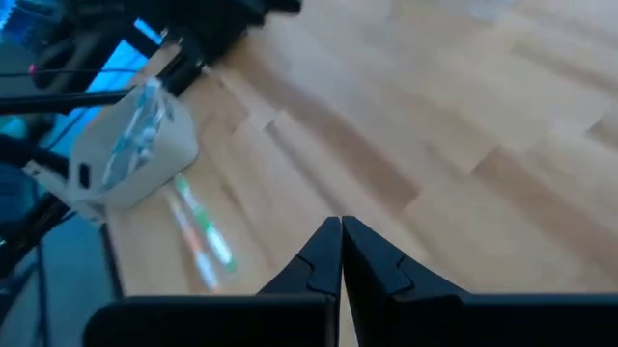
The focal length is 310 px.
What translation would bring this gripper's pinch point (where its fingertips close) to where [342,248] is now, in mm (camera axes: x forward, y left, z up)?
(-28, 3, -1)

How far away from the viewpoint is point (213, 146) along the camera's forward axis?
0.493 meters

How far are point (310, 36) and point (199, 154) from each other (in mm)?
258

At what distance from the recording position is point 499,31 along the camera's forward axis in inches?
13.92

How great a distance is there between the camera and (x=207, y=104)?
0.542 meters

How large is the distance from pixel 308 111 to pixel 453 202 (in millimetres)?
224

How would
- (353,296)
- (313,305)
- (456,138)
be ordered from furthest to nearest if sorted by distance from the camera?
(456,138), (353,296), (313,305)

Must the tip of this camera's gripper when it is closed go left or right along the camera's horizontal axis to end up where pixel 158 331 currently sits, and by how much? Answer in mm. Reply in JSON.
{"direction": "left", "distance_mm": 28}

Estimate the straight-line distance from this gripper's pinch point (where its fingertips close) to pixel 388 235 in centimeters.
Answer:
23.0

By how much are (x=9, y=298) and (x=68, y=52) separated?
91.90 inches

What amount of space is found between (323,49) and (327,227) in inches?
16.69

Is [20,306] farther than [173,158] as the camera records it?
Yes

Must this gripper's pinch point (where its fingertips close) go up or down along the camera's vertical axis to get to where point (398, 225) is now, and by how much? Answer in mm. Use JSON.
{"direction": "down", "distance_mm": 35}

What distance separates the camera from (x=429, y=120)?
1.156ft

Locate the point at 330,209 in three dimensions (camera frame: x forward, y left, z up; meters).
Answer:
(0.364, -0.018, -0.042)

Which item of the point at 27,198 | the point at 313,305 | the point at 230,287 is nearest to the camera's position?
the point at 313,305

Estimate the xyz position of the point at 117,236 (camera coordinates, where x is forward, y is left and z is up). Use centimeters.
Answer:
(51.6, 32.9, -10.6)

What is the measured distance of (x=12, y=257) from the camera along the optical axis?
24.23 inches

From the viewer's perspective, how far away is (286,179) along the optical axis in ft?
1.339

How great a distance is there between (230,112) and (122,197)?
8.61 inches

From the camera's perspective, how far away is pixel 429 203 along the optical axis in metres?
0.319

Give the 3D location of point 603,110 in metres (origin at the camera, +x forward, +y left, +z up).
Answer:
(0.281, -0.262, 0.057)

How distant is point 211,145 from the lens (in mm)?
497

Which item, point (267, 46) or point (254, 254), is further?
point (267, 46)

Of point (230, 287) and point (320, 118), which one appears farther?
point (320, 118)

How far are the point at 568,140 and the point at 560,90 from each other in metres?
0.055

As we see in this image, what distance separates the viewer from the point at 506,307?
0.035 meters
